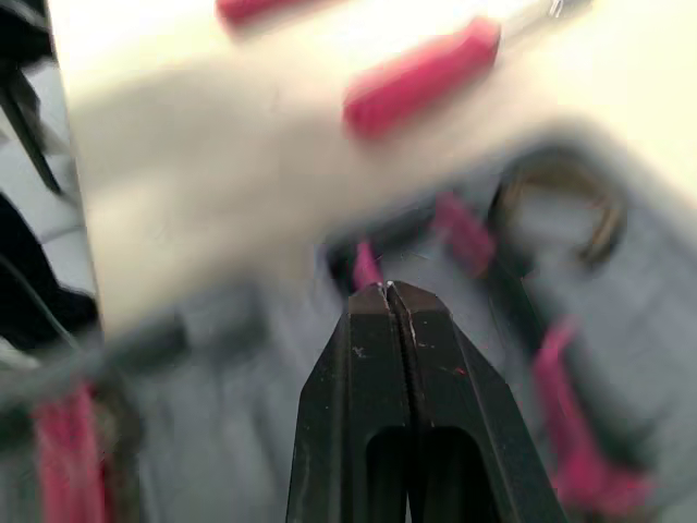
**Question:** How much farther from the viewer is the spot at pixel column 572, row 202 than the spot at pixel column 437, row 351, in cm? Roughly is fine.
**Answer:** Approximately 8 cm

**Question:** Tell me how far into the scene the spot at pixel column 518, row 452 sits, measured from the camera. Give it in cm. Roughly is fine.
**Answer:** Approximately 6 cm

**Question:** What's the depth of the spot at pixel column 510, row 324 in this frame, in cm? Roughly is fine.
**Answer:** Approximately 13 cm

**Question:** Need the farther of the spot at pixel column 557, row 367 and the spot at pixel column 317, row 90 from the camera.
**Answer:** The spot at pixel column 317, row 90

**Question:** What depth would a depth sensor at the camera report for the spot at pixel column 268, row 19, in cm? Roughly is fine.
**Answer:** Approximately 25 cm

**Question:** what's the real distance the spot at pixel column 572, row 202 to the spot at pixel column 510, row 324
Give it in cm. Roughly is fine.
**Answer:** Approximately 5 cm

